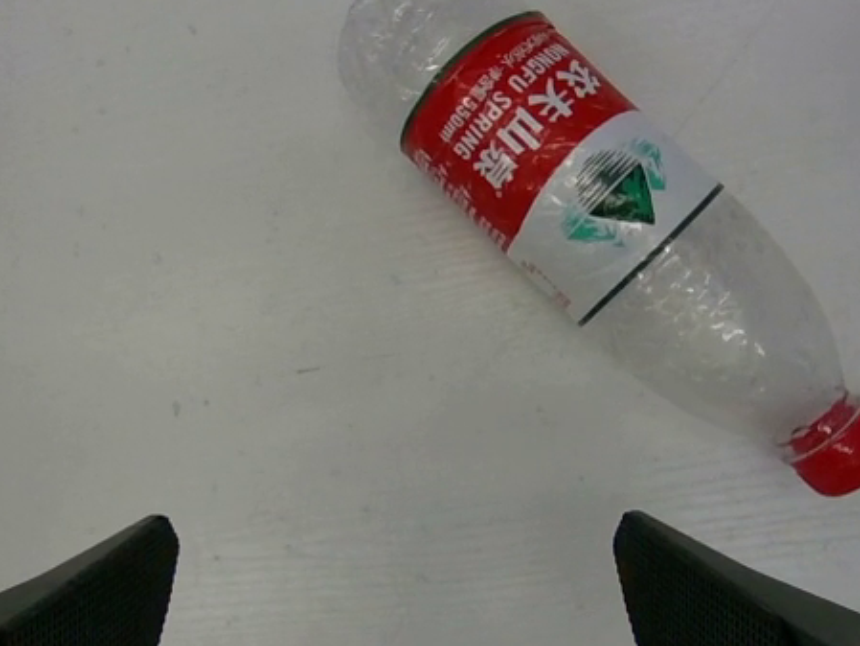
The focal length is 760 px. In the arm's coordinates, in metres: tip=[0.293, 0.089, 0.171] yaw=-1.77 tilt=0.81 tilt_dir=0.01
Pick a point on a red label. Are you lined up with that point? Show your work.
Red label: at (508, 110)
Spot straight below the gripper: (485, 432)
Gap right in the picture ≈ 0.014 m
Gap up in the picture ≈ 0.106 m
Picture right, in the arm's axes = (cos(yaw), sin(yaw)) = (cos(-1.77), sin(-1.77)) = (-0.198, -0.980)
Picture up, in the arm's axes = (-sin(yaw), cos(yaw)) = (0.980, -0.198)
Move = gap right · picture right + gap up · picture up = 0.014 · (-0.198, -0.980) + 0.106 · (0.980, -0.198) = (0.101, -0.035) m
Target = tip + move = (0.293, 0.089) + (0.101, -0.035) = (0.394, 0.054) m
Distance to move = √(0.101² + (-0.035)²) = 0.107 m
Lined up (within 0.02 m)? 0.107 ≥ 0.02, so no
